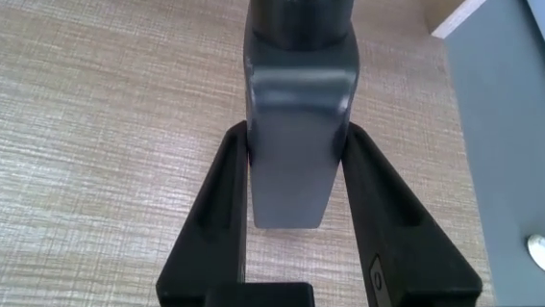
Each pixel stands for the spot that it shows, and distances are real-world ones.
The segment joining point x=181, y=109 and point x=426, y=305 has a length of 18.0 centimeters.
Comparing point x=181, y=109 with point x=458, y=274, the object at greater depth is point x=181, y=109.
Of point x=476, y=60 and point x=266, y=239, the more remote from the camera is point x=476, y=60.
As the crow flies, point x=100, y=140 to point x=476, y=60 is 182.7 centimeters.
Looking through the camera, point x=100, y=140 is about 18.4 centimeters away.
